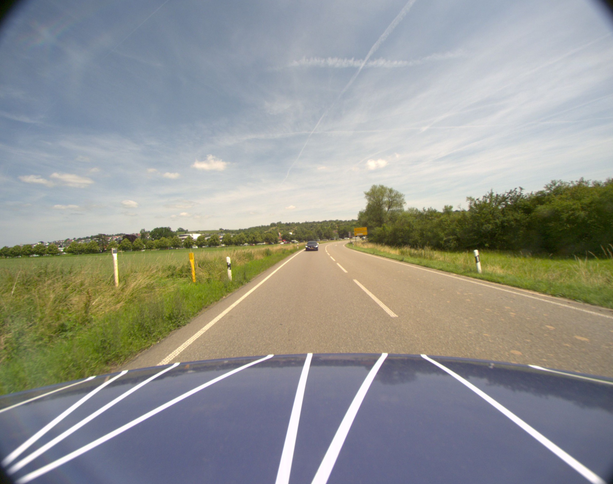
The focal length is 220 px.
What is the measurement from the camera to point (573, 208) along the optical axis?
51.4 ft

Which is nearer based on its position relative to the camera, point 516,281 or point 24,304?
point 24,304

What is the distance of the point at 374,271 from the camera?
1096 cm

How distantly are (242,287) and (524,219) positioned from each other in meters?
26.0

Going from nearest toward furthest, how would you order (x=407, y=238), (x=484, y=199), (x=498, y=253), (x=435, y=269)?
1. (x=435, y=269)
2. (x=498, y=253)
3. (x=484, y=199)
4. (x=407, y=238)

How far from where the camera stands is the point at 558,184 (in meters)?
18.2

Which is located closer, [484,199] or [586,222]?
[586,222]

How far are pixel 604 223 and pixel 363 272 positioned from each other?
1961cm

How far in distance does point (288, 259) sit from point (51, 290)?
14.1 metres

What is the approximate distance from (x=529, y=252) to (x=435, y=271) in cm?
1758

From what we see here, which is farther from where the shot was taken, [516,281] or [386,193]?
[386,193]

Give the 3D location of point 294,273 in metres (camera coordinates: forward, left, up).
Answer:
(11.25, 0.59, -1.59)

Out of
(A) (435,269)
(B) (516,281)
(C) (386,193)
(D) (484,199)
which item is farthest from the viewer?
(C) (386,193)

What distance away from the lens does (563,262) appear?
14.8 m

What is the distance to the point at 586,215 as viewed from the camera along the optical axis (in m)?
15.3

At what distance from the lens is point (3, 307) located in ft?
17.1

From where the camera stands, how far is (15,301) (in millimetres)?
4742

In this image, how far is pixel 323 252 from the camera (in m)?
26.9

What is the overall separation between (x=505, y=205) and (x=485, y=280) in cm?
2407

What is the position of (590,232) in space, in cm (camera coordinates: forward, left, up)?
(1564, -2046, 68)

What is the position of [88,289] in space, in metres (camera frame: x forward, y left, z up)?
(6.33, 6.13, -1.33)

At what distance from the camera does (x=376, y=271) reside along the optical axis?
10721mm

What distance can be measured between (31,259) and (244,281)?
28.0 meters
